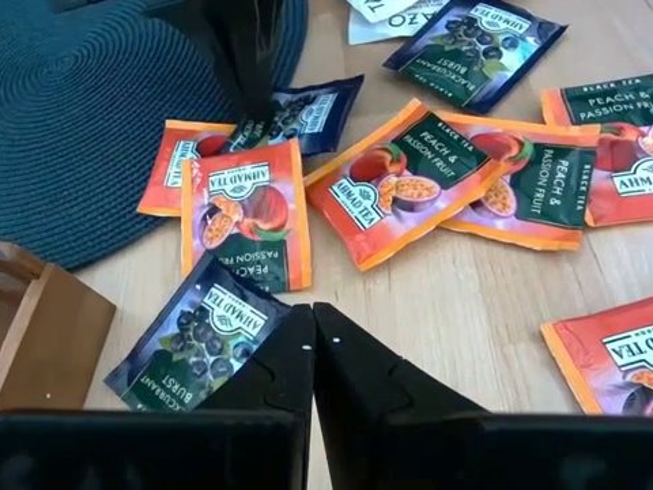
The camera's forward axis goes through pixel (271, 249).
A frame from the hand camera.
I'm trying to figure out where the dark sachet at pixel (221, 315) is compared to the tips of the gripper fingers. Can you give me x, y, z in cm? The axes follow the camera: x forward, y left, z up.
=> (9.0, 3.3, -1.0)
what's the x/y/z offset of the packet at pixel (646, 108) from the fingertips in cm? camera axes: x forward, y left, z up
=> (8.7, -15.9, 8.3)
